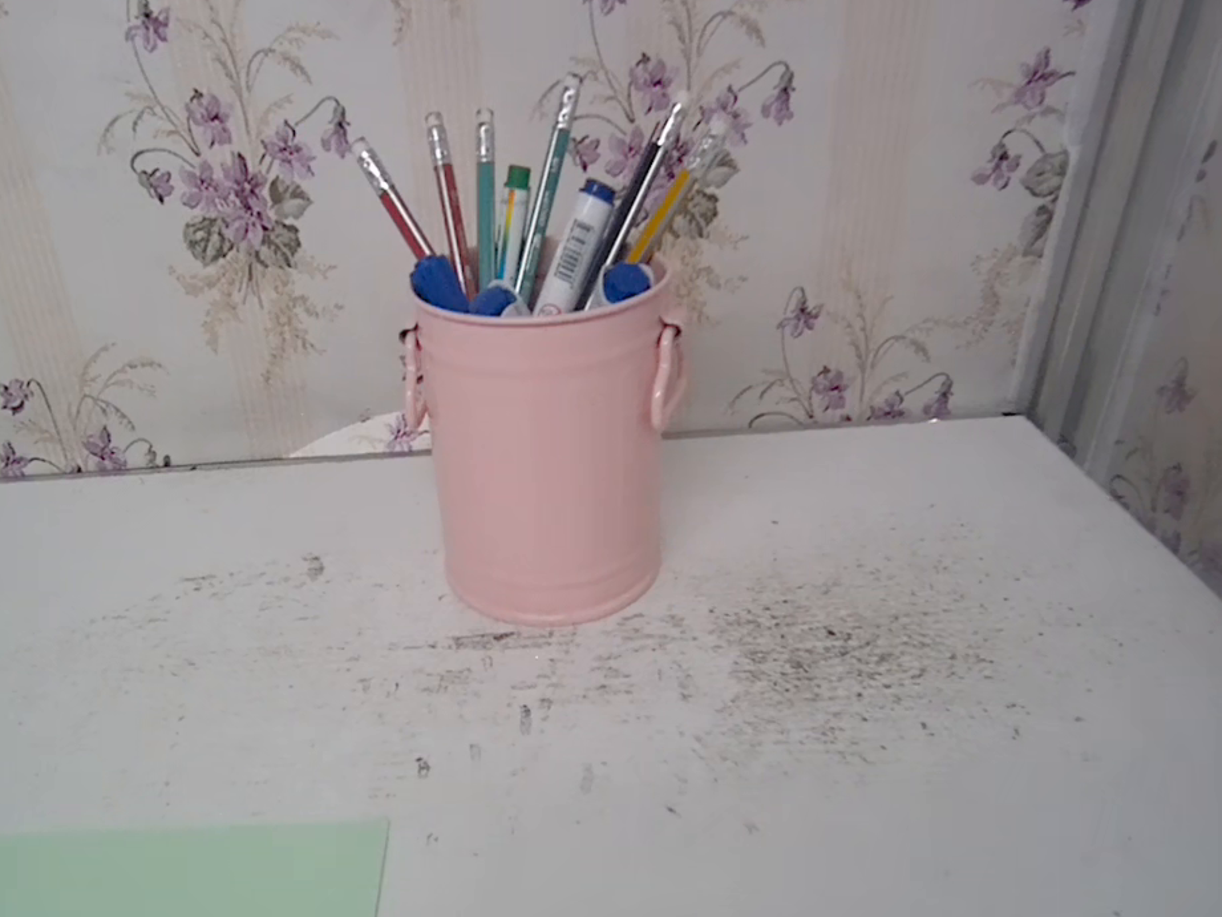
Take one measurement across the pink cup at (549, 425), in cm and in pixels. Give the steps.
Actual span: about 11.0 cm
Edges: (536, 318), (575, 622)
Span in pixels = sqrt((575 - 536)^2 + (622 - 318)^2) = 306 px
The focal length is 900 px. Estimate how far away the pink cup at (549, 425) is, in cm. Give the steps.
Depth = focal length * actual span / span in pixels = 900 * 11.0 / 306 = 32.4 cm
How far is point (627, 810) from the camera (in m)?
0.273
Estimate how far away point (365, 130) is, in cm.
47.6
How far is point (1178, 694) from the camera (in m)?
0.293
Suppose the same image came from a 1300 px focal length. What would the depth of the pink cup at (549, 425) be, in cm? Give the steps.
Depth = focal length * actual span / span in pixels = 1300 * 11.0 / 306 = 46.7 cm
